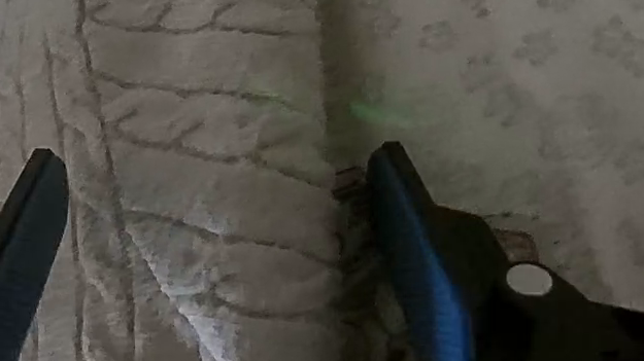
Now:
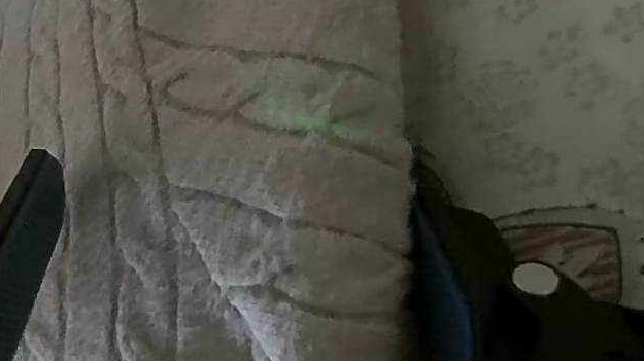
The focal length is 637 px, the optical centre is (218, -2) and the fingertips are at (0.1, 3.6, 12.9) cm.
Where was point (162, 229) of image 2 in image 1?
[118, 248]
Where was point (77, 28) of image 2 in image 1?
[39, 70]
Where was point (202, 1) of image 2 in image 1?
[148, 45]
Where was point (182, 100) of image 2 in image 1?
[132, 134]
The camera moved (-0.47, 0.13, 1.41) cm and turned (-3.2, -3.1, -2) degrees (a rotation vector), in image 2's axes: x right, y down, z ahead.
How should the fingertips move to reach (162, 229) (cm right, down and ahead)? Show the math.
Same point in image 1: (118, 248)
Lens distortion: too large to triangulate
Depth by eye ≈ 10.5 cm
Right of the camera ≈ -1.0 cm
Down from the camera ≈ 4.0 cm
Offset = (right, down, depth) - fingertips = (-1.0, 4.0, 10.5) - (0.1, 3.6, 12.9) = (-1.1, 0.4, -2.4) cm
Between the fingers? yes
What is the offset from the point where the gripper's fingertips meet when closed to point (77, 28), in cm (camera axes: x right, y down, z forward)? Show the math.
Same point in image 1: (39, 70)
Lens distortion: small
Without the rotation = (39, 70) rotated by (3.2, 3.1, 2) degrees = (75, 28)
Parallax in x = 75 - 77 = -2 px, too small to triangulate
Depth by eye ≈ 14.4 cm
Right of the camera = (x - centre x) * depth / focal length = (77 - 218) * 14.4 / 637 = -3.2 cm
Down from the camera = (y - centre y) * depth / focal length = (28 - (-2)) * 14.4 / 637 = 0.7 cm
Offset = (right, down, depth) - fingertips = (-3.2, 0.7, 14.4) - (0.1, 3.6, 12.9) = (-3.3, -2.9, 1.5) cm
Between the fingers? no
